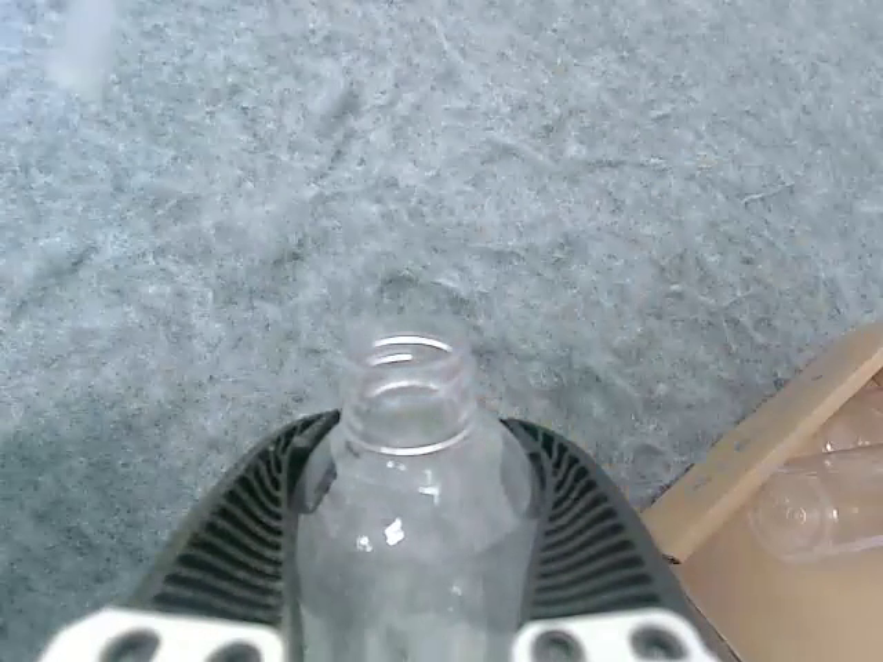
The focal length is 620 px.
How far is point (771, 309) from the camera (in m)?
0.274
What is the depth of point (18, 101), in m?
0.251
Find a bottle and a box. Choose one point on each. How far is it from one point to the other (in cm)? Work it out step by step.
Bottle: at (817, 509), depth ≈ 25.3 cm
Box: at (774, 610), depth ≈ 23.8 cm
Offset in the image plane ≈ 4.2 cm
Depth offset = 25.3 − 23.8 = 1.5 cm
Total distance = √(offset in the image plane² + depth offset²) = √(4.2² + 1.5²) = 4.5 cm
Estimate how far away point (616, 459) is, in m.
0.242
